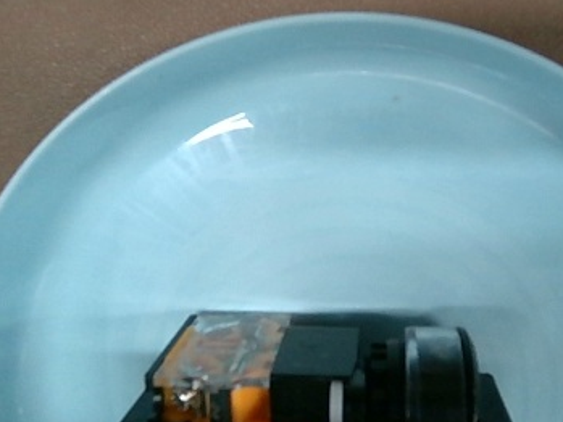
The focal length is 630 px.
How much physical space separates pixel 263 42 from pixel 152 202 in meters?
0.05

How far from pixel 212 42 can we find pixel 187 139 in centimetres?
2.4

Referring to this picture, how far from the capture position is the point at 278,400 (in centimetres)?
12.3

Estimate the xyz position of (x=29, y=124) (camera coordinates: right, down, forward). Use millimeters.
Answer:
(-61, -21, 160)

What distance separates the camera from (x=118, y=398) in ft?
0.53

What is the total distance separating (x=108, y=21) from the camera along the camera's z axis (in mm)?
152

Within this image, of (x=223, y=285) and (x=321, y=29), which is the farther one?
(x=223, y=285)

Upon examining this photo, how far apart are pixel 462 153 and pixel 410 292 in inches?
1.37

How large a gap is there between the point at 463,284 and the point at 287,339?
0.04 meters

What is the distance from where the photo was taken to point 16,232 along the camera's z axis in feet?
0.50

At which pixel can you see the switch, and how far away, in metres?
[310, 411], 0.122 metres

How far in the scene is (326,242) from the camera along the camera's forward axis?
0.15 m

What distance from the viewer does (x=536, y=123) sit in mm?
128

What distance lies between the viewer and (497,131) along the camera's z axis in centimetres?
13.1

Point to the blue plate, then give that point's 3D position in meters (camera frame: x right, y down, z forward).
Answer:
[358, 145], at (0.018, -0.015, 0.139)

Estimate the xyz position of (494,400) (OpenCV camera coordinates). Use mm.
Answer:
(48, 43, 137)

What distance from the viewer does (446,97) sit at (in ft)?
0.43

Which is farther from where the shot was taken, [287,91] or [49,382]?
[49,382]
